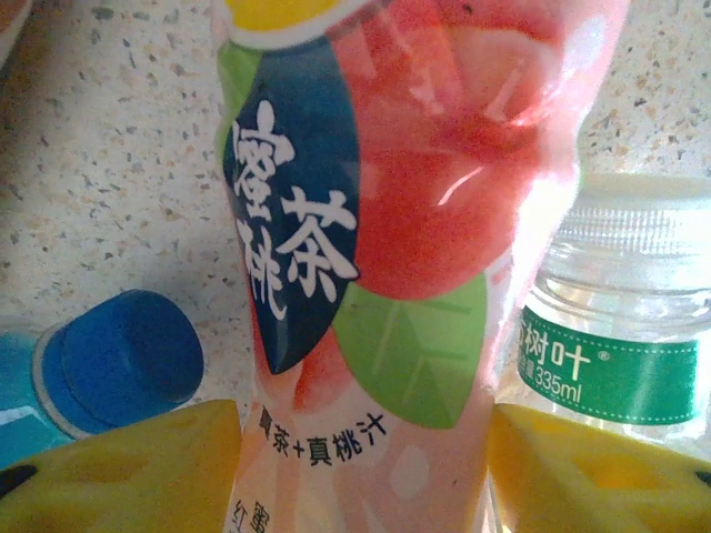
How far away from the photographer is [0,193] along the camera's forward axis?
0.119 meters

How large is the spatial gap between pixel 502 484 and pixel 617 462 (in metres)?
0.022

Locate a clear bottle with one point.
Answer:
(618, 334)

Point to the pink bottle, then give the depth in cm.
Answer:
(423, 188), 5.2 cm

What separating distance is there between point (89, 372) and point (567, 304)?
10.1 cm

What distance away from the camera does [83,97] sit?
0.367ft

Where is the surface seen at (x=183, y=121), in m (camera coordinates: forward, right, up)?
(0.114, -0.045, 0.038)

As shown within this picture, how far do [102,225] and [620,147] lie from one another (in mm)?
146

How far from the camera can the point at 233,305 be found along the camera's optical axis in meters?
0.130

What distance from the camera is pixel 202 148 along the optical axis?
0.116 m

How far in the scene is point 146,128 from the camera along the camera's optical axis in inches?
4.50

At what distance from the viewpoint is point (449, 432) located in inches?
2.56

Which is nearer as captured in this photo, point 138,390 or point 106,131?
point 138,390

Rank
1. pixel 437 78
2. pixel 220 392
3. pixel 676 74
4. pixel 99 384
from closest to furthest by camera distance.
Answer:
pixel 437 78 < pixel 99 384 < pixel 676 74 < pixel 220 392

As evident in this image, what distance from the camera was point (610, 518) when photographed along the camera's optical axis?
52mm

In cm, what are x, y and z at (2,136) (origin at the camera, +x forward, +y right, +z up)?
(11.4, -9.4, 3.5)

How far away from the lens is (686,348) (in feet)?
0.268

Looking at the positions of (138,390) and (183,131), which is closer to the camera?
(138,390)

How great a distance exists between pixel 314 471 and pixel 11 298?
0.381 ft
